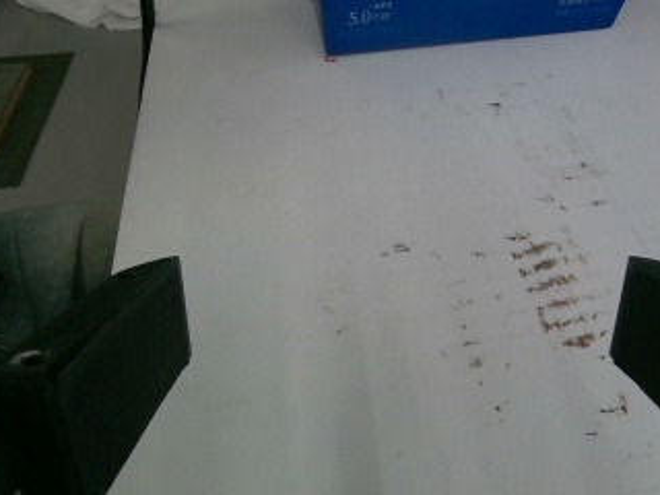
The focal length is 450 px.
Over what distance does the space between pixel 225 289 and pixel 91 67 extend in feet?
5.114

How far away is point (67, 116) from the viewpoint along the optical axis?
1360 millimetres

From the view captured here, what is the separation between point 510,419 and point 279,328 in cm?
11.8

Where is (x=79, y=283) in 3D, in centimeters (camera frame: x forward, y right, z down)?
(43.1, -23.3, 3.4)

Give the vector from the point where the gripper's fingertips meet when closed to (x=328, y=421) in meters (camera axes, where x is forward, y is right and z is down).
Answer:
(0.093, -0.016, 0.073)

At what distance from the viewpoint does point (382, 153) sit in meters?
0.297

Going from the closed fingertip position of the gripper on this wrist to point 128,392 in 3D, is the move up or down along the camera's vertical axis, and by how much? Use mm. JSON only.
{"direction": "down", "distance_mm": 17}

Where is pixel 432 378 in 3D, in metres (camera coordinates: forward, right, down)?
(0.211, 0.049, 0.063)

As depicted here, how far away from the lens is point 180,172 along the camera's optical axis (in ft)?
0.984

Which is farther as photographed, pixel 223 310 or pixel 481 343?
pixel 223 310

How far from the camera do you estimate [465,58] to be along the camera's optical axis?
350mm

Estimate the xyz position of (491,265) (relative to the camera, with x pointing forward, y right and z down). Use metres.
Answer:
(0.244, 0.090, 0.010)

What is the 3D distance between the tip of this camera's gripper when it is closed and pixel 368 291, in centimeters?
13.0

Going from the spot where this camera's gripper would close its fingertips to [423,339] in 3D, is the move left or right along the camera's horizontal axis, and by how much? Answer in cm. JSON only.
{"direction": "right", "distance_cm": 3.1}

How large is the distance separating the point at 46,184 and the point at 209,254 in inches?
46.22

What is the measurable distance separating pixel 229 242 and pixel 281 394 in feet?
0.314

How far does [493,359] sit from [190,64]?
0.317m

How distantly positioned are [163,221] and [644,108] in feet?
1.106

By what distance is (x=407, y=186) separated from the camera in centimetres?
27.9

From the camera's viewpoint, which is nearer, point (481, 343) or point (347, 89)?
point (481, 343)

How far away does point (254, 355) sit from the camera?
22.5 centimetres

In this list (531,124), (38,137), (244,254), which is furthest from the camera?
(38,137)

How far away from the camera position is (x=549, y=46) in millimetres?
353

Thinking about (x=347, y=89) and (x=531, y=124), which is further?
(x=347, y=89)

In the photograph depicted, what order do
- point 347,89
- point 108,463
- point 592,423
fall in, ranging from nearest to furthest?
point 108,463 → point 592,423 → point 347,89

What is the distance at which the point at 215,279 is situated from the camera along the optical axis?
0.252 metres

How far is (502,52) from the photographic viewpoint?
1.154 feet
